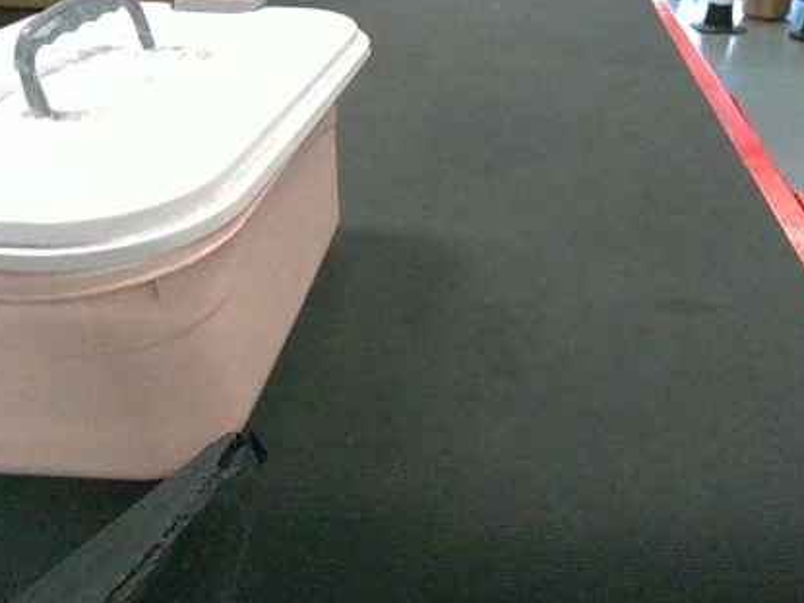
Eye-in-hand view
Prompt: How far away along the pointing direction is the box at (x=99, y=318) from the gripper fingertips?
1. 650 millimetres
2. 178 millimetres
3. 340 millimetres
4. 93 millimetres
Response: 2

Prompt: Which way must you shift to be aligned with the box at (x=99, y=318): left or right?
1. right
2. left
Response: 2

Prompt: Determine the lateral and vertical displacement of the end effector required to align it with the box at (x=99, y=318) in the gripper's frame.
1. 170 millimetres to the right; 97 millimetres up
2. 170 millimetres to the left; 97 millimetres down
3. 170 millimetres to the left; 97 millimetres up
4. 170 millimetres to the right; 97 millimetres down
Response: 2

